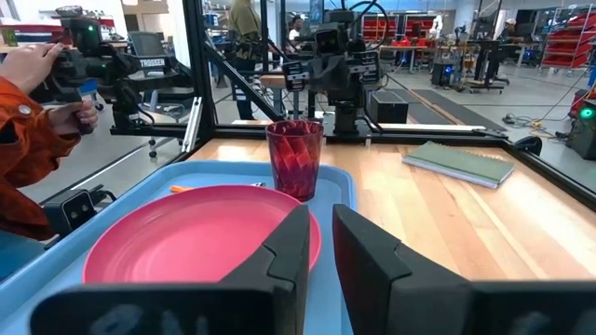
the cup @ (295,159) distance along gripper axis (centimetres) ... 33.4
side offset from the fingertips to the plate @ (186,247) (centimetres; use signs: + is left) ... 14.6
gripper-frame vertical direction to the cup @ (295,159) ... down
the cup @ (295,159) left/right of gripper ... left
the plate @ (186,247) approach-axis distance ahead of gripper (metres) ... 0.218
